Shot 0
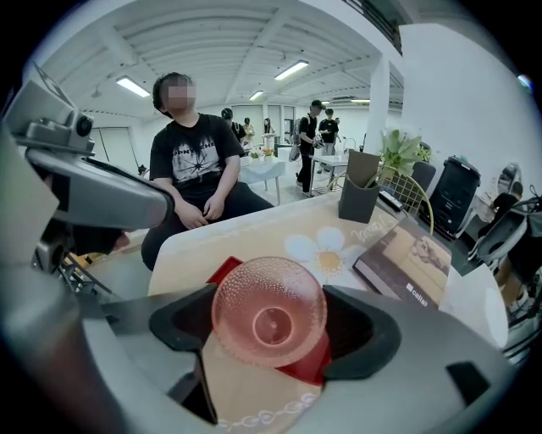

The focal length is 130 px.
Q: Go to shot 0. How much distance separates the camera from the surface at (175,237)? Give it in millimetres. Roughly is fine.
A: 279 mm
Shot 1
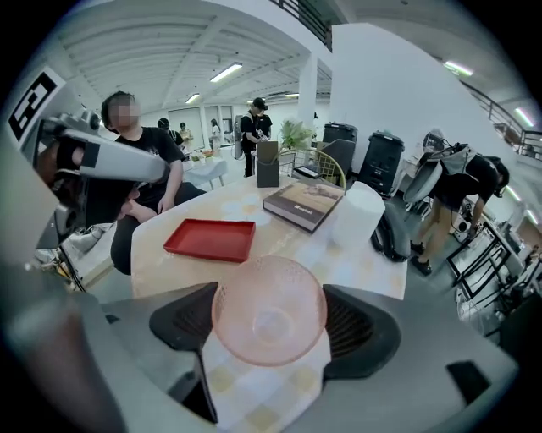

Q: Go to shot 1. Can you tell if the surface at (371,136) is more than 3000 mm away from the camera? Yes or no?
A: no
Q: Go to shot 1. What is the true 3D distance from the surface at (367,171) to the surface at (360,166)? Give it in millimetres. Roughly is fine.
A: 511 mm
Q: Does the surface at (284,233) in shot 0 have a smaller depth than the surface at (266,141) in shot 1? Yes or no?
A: yes
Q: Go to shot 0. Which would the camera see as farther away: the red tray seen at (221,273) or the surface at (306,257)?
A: the surface at (306,257)
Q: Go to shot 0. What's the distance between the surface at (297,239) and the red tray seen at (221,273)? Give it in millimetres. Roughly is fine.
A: 163 mm
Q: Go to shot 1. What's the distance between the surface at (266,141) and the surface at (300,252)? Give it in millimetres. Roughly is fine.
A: 411 mm
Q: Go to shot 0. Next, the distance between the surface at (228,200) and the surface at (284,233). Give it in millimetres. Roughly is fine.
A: 408 mm
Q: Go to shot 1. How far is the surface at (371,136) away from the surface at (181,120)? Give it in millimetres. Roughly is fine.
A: 5532 mm
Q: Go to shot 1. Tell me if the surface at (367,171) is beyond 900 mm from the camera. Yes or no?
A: yes
